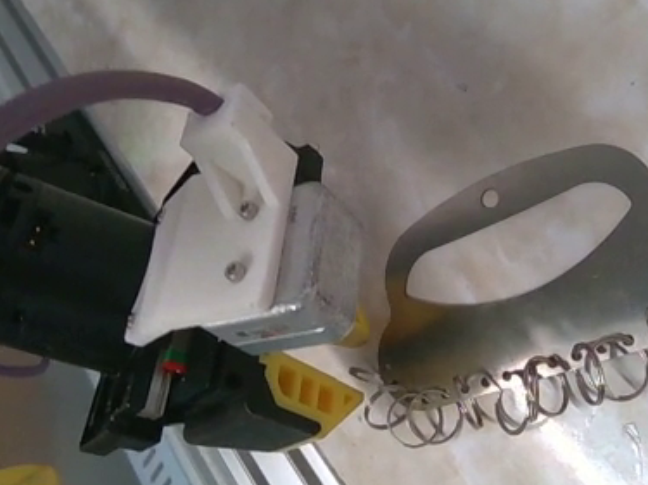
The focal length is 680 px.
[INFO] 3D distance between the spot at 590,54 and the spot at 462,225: 8.4 cm
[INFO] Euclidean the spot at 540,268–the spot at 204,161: 14.4 cm
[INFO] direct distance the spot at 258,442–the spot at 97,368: 6.7 cm
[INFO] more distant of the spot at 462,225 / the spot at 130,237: the spot at 462,225
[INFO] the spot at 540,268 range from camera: 26.1 cm
